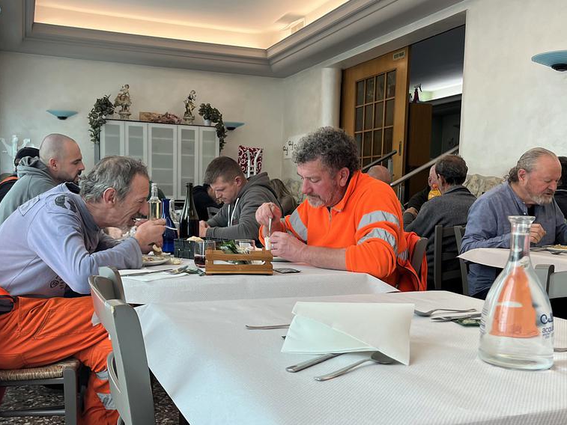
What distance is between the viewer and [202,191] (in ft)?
18.2

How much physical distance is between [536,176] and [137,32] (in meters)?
6.93

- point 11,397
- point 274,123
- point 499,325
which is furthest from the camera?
point 274,123

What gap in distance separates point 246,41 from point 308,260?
24.7 feet

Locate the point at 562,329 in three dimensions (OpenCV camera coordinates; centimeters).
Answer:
(59, 25, 117)

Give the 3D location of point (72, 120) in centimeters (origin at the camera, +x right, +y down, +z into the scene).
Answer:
(-334, -146, 872)

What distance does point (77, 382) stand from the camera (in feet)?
5.87

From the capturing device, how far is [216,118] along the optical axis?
901cm

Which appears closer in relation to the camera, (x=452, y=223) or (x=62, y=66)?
(x=452, y=223)

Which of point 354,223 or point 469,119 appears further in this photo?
point 469,119

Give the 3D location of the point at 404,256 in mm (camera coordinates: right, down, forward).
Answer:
(506, 184, 2331)

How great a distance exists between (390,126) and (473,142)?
1.89 m

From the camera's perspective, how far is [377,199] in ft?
7.53

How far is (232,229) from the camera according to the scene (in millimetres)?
3464

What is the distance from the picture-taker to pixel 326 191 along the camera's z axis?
2.41 m

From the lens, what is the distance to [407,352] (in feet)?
2.95

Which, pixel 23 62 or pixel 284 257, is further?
pixel 23 62

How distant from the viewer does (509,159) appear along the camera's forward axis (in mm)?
5171

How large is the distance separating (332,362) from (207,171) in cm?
321

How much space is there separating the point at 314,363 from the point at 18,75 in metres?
8.85

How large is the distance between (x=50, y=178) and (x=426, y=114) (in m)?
5.84

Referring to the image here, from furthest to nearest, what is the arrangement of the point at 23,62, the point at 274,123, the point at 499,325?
the point at 274,123, the point at 23,62, the point at 499,325

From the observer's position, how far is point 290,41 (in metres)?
8.00
